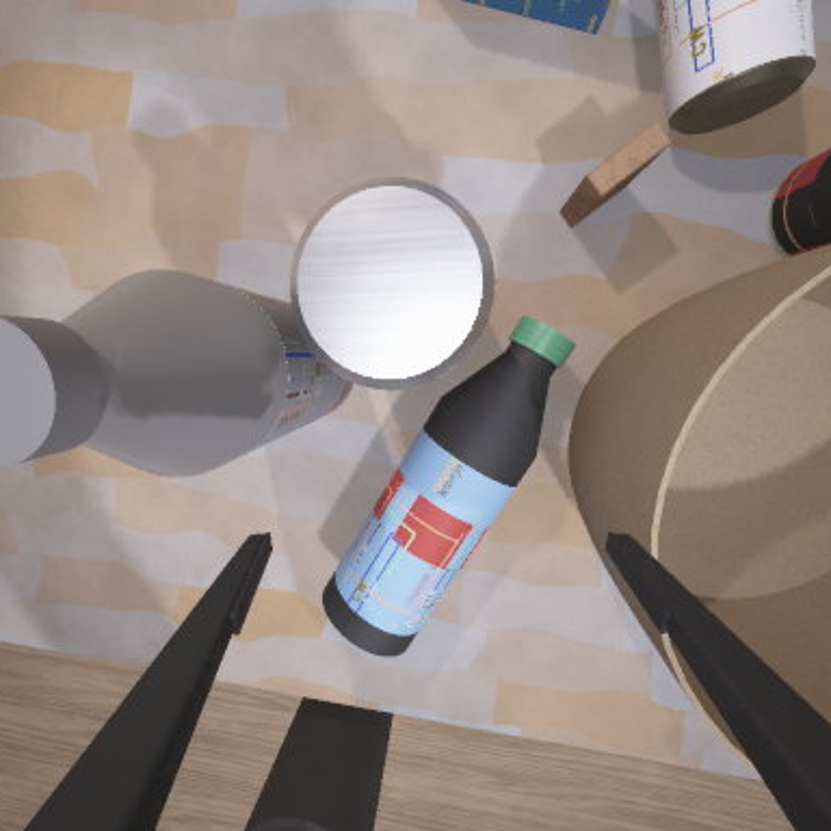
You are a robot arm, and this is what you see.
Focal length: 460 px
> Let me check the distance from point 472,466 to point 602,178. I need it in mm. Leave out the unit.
135
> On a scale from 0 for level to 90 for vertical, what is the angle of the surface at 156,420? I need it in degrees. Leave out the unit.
62
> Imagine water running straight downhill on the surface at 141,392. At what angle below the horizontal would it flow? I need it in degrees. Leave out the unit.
62
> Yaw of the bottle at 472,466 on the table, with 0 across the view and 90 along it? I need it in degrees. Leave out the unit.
59
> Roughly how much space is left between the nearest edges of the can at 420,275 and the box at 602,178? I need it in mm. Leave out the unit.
59
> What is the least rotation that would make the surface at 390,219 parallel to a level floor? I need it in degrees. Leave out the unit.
0
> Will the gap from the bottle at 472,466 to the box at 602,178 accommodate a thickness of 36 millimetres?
yes
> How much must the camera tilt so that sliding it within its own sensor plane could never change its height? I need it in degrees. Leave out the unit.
9
